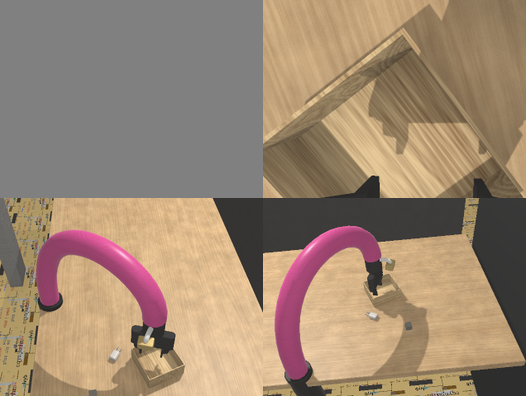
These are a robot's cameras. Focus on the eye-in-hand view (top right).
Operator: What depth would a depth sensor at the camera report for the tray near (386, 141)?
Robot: approximately 17.7 cm
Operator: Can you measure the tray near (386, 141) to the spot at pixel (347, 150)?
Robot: approximately 3.2 cm
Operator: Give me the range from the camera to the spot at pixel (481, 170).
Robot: approximately 16.2 cm
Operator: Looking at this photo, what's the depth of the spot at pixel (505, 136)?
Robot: approximately 15.9 cm
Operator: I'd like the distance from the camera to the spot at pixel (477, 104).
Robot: approximately 16.3 cm
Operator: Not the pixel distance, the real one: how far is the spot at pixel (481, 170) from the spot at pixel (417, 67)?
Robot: approximately 9.8 cm
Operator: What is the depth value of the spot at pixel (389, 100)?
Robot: approximately 17.4 cm
